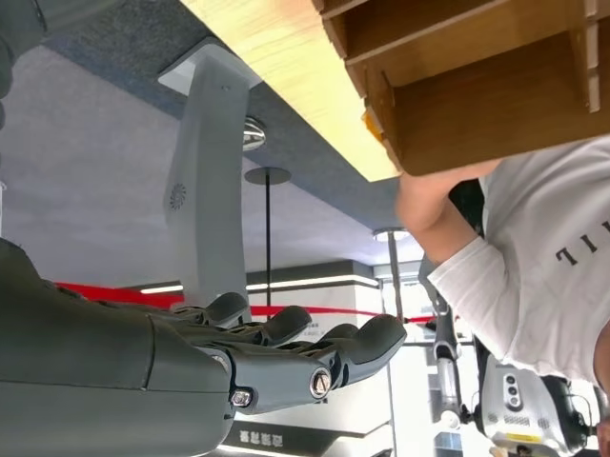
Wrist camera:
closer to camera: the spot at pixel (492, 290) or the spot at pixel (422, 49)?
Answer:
the spot at pixel (422, 49)
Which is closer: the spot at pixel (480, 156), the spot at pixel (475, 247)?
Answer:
the spot at pixel (480, 156)
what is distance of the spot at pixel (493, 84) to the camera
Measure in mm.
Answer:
about 239 mm
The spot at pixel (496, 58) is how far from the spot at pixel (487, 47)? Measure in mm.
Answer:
about 9 mm
